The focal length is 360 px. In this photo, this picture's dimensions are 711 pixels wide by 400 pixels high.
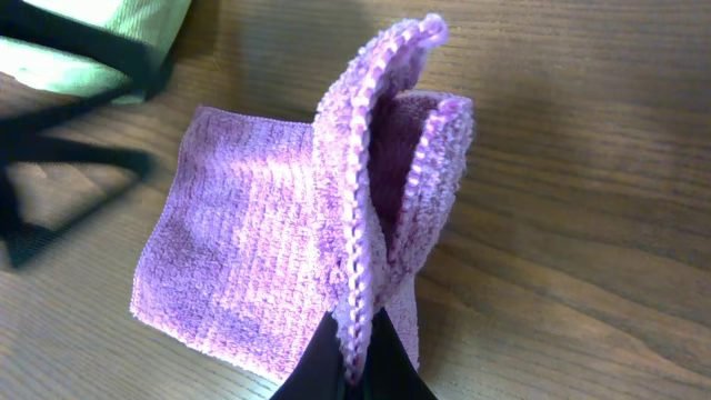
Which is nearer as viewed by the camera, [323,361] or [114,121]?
[323,361]

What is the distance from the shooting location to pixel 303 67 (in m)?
0.25

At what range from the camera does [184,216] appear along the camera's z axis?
240mm

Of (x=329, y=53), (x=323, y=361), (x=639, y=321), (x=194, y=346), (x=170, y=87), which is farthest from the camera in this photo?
(x=170, y=87)

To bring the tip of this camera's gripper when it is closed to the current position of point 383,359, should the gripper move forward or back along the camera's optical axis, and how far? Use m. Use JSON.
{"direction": "back", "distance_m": 0.031}

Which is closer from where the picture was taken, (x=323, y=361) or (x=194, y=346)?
(x=323, y=361)

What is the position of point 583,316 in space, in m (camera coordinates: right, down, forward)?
(0.112, 0.057, 0.173)

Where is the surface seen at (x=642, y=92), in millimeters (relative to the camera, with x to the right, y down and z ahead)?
(153, -55, 188)

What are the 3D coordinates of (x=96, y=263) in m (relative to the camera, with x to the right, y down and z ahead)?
(-0.186, 0.048, 0.259)

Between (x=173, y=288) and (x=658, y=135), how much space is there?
0.28m

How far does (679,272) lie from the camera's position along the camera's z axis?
16.7 cm

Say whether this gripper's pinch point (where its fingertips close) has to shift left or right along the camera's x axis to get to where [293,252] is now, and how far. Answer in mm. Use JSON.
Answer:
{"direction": "left", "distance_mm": 34}

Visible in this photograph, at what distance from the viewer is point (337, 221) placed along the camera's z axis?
0.09m

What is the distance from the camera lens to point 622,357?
6.51 inches

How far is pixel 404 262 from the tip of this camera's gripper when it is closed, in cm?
2.3

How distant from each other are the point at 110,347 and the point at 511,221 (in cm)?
26.8

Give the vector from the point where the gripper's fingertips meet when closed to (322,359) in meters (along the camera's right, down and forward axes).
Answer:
(-0.005, -0.006, -0.031)

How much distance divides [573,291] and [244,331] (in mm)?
176

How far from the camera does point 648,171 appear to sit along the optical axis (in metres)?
0.18

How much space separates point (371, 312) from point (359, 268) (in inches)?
0.40

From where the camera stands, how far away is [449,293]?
0.19m

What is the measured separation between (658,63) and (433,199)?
0.18 m

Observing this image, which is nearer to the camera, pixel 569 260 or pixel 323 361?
pixel 323 361

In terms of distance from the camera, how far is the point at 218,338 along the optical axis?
0.21 metres

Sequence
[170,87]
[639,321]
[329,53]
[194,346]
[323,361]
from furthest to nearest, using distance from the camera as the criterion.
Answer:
[170,87], [329,53], [194,346], [639,321], [323,361]

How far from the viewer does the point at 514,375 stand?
0.17m

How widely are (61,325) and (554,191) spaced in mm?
335
